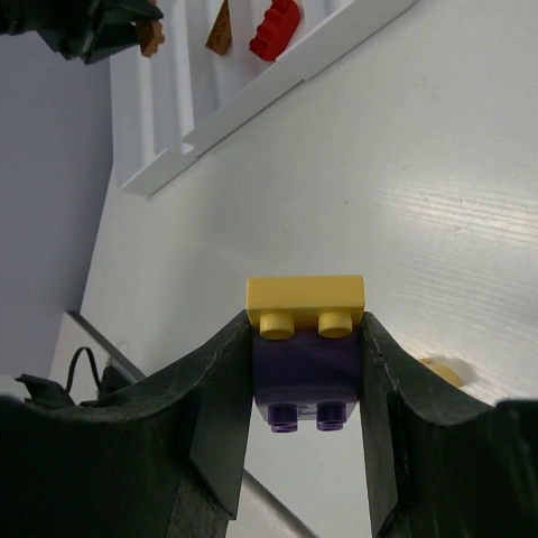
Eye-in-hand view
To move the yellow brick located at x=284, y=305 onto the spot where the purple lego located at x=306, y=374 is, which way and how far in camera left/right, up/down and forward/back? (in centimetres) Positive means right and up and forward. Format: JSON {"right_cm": 0.6, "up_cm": -2.1, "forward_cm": 0.6}
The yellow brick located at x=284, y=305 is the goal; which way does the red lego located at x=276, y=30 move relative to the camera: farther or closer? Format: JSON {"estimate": "closer"}
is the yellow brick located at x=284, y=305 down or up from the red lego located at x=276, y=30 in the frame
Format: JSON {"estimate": "down"}
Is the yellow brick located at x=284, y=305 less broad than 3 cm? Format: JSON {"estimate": true}
